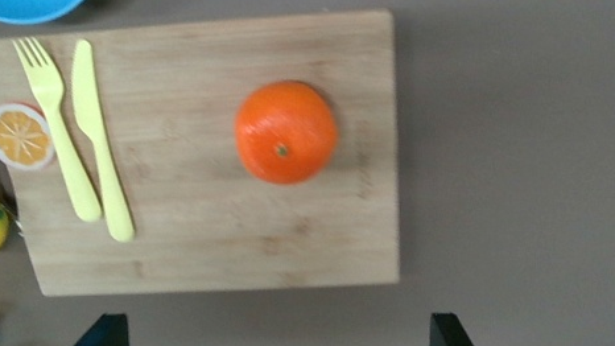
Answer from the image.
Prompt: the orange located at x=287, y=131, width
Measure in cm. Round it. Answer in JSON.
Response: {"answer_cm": 7}

